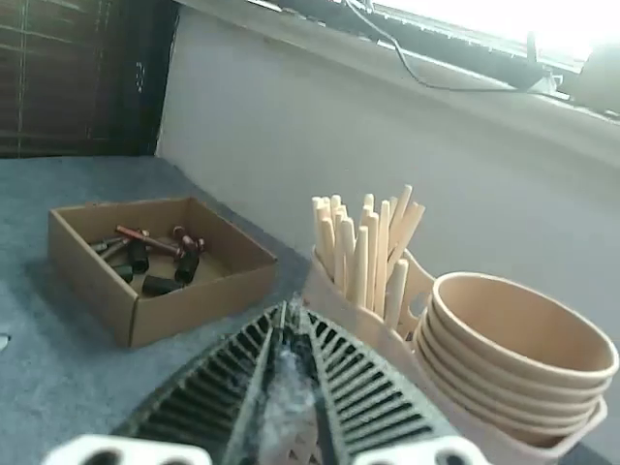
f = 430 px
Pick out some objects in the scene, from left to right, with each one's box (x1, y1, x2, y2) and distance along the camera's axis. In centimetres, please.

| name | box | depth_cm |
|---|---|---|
| cardboard box | [48, 199, 276, 347] | 46.5 |
| black cylinder | [112, 264, 134, 283] | 39.6 |
| black cylinder | [127, 239, 149, 274] | 41.5 |
| black cylinder | [142, 275, 183, 296] | 39.1 |
| black cylinder | [174, 252, 200, 284] | 43.2 |
| beige stick | [321, 218, 334, 278] | 22.1 |
| beige stick | [334, 211, 346, 294] | 21.7 |
| beige stick | [339, 218, 356, 295] | 21.1 |
| beige stick | [350, 226, 368, 308] | 21.0 |
| beige stick | [388, 202, 425, 279] | 26.0 |
| beige stick | [388, 185, 413, 252] | 25.9 |
| beige plastic cup | [415, 316, 596, 427] | 15.6 |
| beige plastic cup | [416, 345, 588, 448] | 16.0 |
| beige plastic cup | [425, 302, 611, 411] | 15.5 |
| beige plastic cup | [432, 272, 619, 388] | 21.1 |

